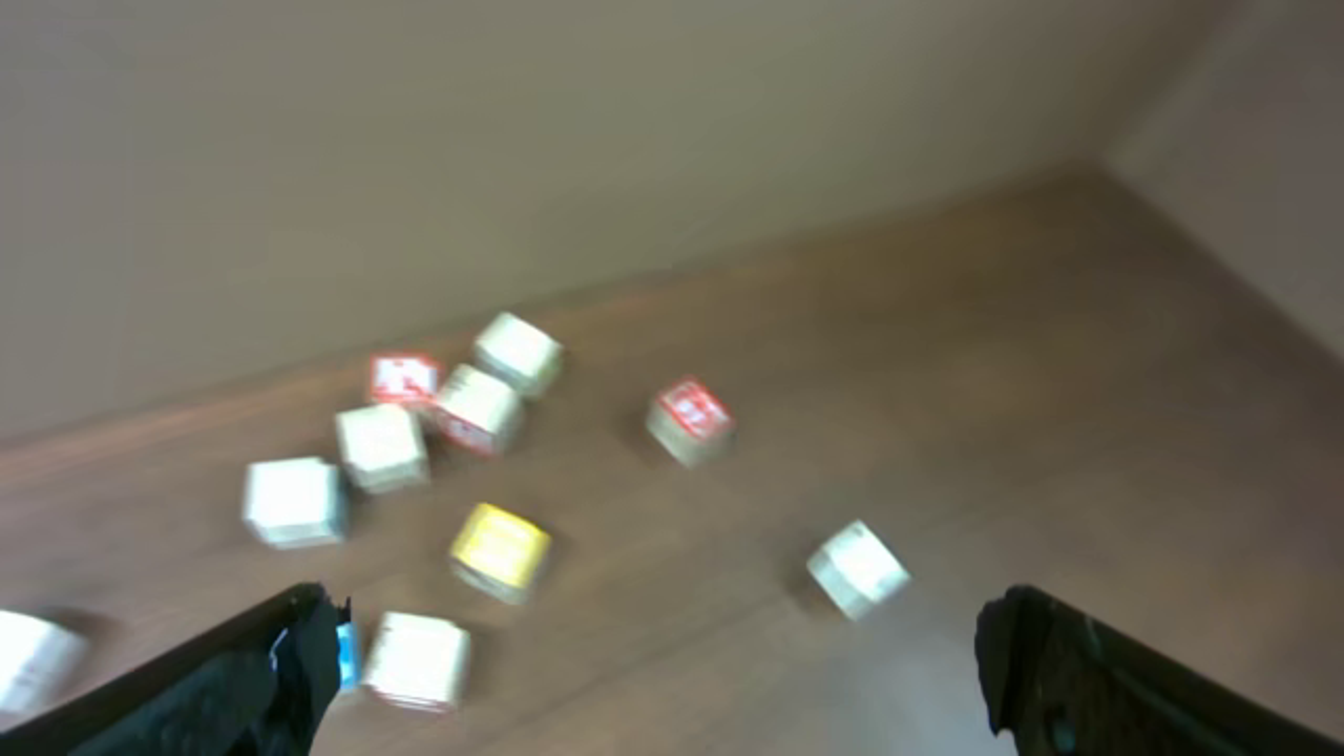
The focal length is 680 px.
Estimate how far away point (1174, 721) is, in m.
0.062
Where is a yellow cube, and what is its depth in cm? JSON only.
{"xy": [500, 544], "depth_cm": 32.0}
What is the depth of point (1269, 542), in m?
0.452
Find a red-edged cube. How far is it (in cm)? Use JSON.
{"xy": [687, 416], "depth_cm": 38.4}
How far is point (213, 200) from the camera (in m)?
0.288
